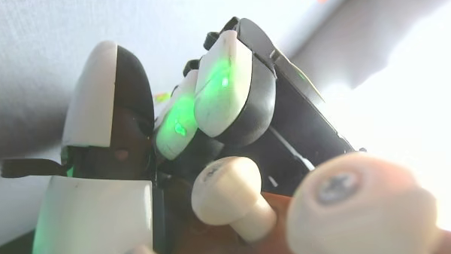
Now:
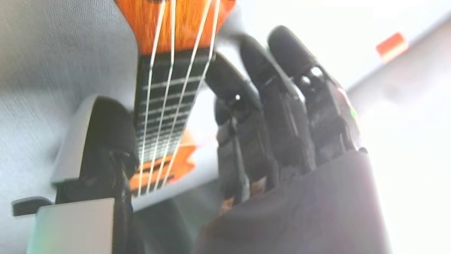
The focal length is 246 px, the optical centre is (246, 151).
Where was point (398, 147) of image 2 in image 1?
[351, 96]
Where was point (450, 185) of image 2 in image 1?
[403, 127]
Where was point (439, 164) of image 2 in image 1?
[391, 107]
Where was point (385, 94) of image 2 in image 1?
[334, 41]
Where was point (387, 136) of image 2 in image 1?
[340, 86]
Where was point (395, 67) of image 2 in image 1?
[340, 10]
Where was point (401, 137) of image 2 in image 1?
[353, 85]
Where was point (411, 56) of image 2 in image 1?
out of view
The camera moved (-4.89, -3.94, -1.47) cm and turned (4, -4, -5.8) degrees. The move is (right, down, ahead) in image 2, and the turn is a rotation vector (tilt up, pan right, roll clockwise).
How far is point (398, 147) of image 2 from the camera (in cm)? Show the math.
Same point in image 1: (351, 96)
Lens distortion: small
Without the rotation = (351, 96) rotated by (-4, 4, 5.8) degrees = (375, 124)
Parallax in x = 375 - 398 = -23 px
Pixels from centre = 375 - 246 = 129 px
Depth = (focal length * move right - pixels from centre * move ahead) / parallax = (246 * (-4.89) - 129 * (-1.47)) / (-23) = (-1202.94 - (-189.63)) / (-23) = -1013.31 / (-23) = 44.1 cm
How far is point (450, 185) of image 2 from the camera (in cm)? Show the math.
Same point in image 1: (403, 127)
Lens distortion: small
Without the rotation = (403, 127) rotated by (-4, 4, 5.8) degrees = (429, 161)
Parallax in y = 161 - 185 = -24 px
Pixels from centre = 161 - 151 = 10 px
Depth = (focal length * move down - pixels from centre * move ahead) / parallax = (246 * (-3.94) - 10 * (-1.47)) / (-24) = (-969.24 - (-14.7)) / (-24) = -954.54 / (-24) = 39.8 cm
